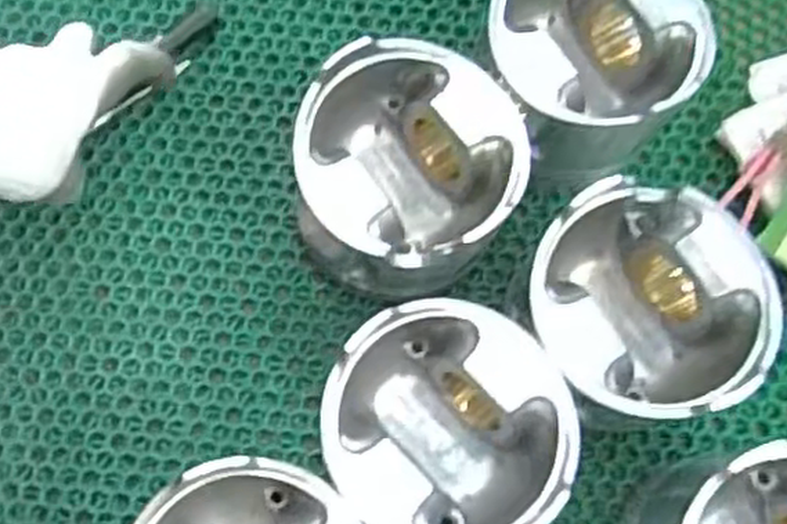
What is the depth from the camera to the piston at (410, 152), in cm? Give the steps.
Opposite edges: (410, 38), (410, 298)
Real size across the view ≈ 13.8 cm
Size in the image = 298 - 38 = 260 px
Focal length ≈ 890 px
Distance from the camera = focal length · real size / size in the image = 890 · 13.8 / 260 = 47.2 cm
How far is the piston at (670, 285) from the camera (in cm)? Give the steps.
Opposite edges: (528, 302), (783, 302)
Real size across the view ≈ 12.8 cm
Size in the image = 783 - 528 = 255 px
Distance from the camera = focal length · real size / size in the image = 890 · 12.8 / 255 = 44.7 cm
